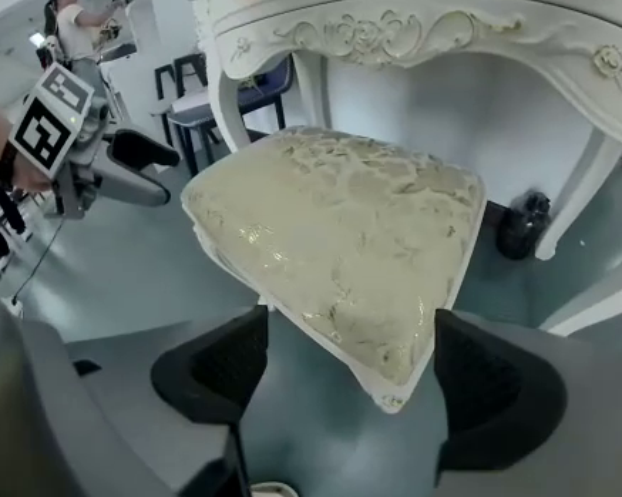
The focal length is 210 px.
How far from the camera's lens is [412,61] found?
16.1 cm

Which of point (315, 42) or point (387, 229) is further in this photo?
point (315, 42)

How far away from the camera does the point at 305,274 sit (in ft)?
0.55

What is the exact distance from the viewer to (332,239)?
0.582 ft

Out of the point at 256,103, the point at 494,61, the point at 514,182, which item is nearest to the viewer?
the point at 494,61

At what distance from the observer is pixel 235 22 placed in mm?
246

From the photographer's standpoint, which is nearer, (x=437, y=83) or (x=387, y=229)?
(x=387, y=229)

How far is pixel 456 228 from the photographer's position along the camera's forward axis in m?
0.16

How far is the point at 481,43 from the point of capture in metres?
0.10

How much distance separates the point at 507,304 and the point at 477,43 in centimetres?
63.3

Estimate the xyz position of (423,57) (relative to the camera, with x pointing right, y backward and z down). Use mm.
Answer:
(114, -149, -198)

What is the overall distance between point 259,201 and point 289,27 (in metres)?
0.27

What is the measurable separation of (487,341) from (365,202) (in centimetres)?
15.8

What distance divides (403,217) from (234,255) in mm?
160

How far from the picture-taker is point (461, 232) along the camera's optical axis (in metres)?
0.16

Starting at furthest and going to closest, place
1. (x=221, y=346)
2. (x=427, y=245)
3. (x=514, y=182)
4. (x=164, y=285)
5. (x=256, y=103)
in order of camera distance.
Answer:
(x=164, y=285), (x=256, y=103), (x=514, y=182), (x=427, y=245), (x=221, y=346)

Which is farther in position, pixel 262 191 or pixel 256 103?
pixel 256 103

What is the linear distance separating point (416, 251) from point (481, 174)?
24.12 inches

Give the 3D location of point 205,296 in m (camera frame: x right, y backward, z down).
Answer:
(-0.342, -0.691, 0.164)

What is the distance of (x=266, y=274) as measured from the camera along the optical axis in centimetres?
17.9

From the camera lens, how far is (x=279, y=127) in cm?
75.1

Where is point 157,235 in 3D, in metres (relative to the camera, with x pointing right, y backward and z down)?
(-0.713, -0.917, -0.033)

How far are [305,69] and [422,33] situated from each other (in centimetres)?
62.7
